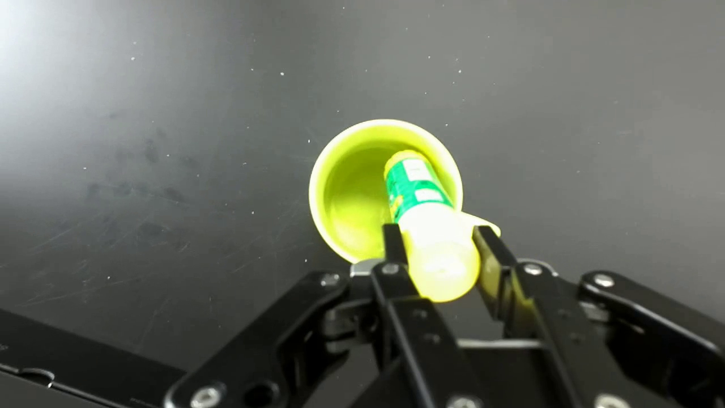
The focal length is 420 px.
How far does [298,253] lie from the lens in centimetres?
32.2

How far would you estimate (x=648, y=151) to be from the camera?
0.335 meters

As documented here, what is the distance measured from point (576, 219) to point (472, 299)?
0.343 ft

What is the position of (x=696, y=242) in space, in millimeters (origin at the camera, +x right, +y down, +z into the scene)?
(261, 28, 327)

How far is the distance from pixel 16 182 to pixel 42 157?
1.06 inches

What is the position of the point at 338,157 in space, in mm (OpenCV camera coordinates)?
(-15, -29, 245)

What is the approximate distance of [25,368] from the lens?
0.242m

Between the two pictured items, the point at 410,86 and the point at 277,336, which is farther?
the point at 410,86

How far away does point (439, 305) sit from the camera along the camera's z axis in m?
0.322

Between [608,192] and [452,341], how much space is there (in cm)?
30.2

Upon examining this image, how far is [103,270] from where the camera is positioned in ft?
1.040

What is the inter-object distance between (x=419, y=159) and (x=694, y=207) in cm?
25.2

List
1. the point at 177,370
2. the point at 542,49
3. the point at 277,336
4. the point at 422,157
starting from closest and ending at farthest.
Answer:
the point at 277,336, the point at 422,157, the point at 177,370, the point at 542,49

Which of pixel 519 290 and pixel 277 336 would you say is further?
pixel 519 290

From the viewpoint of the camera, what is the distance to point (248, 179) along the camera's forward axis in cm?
32.6

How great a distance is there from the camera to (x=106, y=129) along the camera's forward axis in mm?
326

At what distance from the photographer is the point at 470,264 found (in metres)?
0.157

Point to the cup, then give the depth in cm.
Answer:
(352, 198), 31.7 cm
